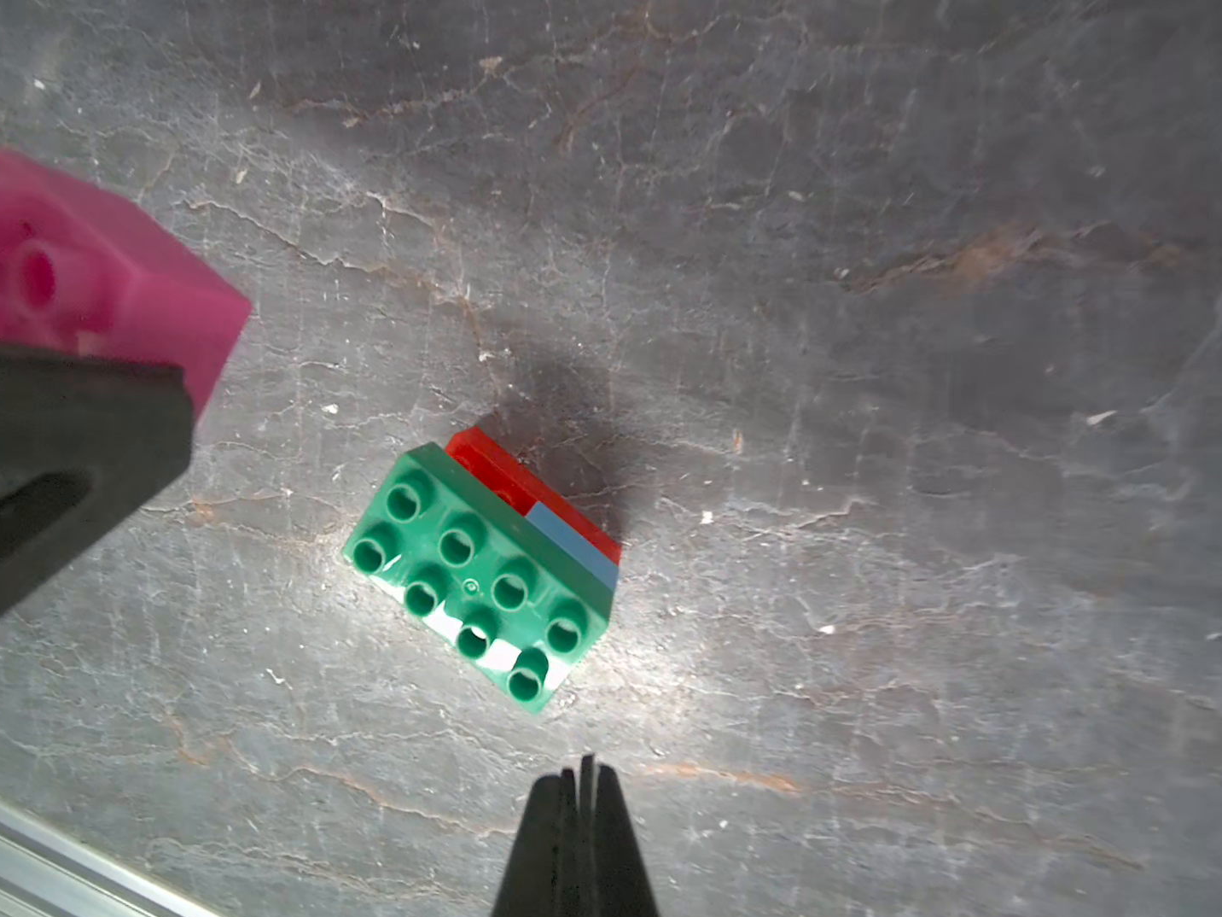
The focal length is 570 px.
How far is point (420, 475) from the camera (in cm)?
13.9
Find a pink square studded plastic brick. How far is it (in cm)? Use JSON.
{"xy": [75, 279], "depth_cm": 7.4}
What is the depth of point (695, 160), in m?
0.17
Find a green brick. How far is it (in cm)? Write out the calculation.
Pixel: (445, 546)
Edges: (378, 492), (579, 659)
Size in pixels = sqrt((579 - 378)^2 + (659 - 492)^2) = 261 px
Real size ≈ 6.1 cm
Depth = focal length * real size / size in pixels = 570 * 6.1 / 261 = 13.3 cm
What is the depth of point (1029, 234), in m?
0.16
